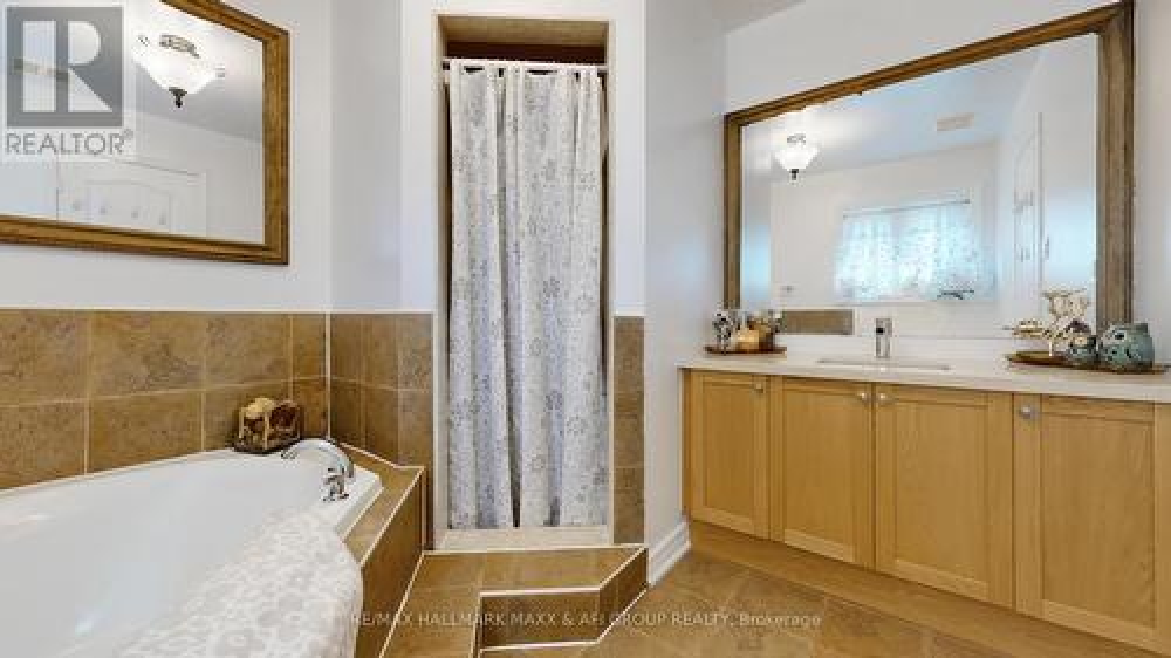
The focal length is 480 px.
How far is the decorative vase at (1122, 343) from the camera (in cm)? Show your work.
Edges: (1097, 346), (1154, 346)
Physical span: about 15.9 cm
Span in pixels = 1154 - 1097 = 57 px
Depth = focal length * physical span / span in pixels = 480 * 15.9 / 57 = 133.9 cm
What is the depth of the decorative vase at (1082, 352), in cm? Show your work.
Edges: (1081, 332), (1081, 368)
Physical span: about 10.6 cm
Span in pixels = 368 - 332 = 36 px
Depth = focal length * physical span / span in pixels = 480 * 10.6 / 36 = 141.3 cm
